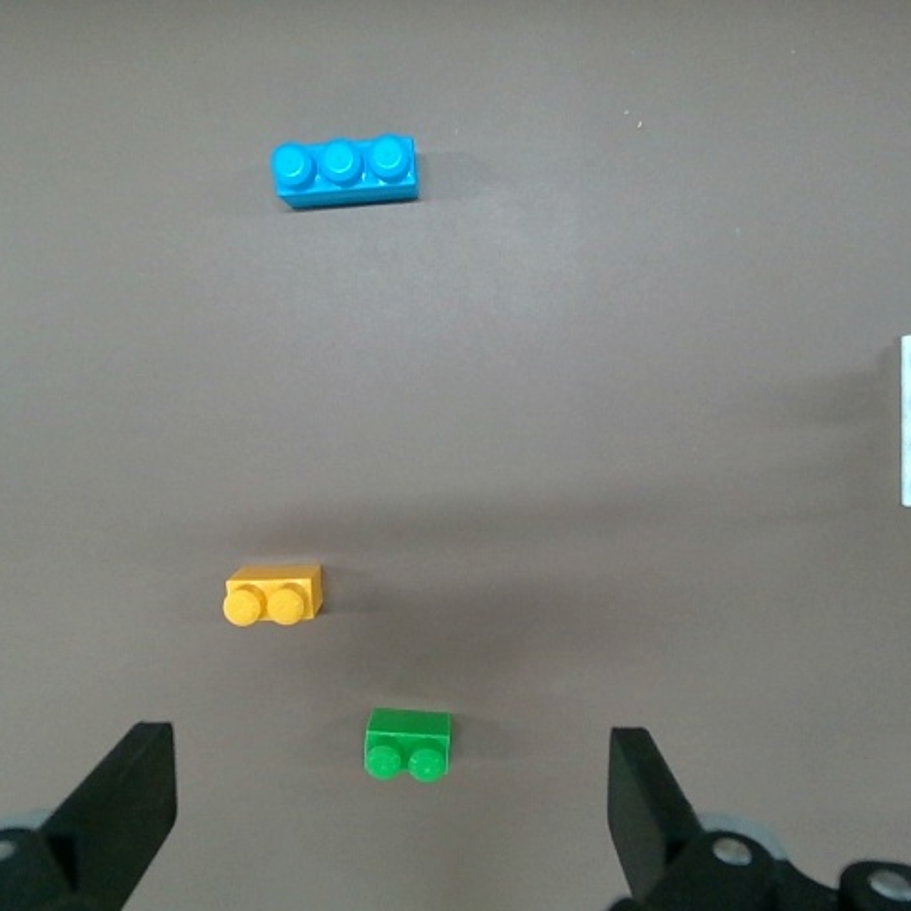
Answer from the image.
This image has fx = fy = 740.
Length of the yellow block? Use centimetres. Answer: 6.6 centimetres.
What's the distance to the yellow block from the camera position? Use centimetres. Answer: 51.8 centimetres.
